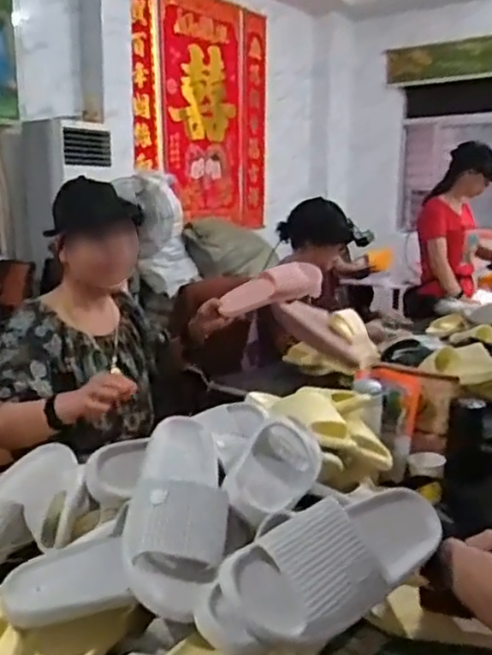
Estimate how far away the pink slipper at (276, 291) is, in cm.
170.1
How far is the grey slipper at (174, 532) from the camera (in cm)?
78.5
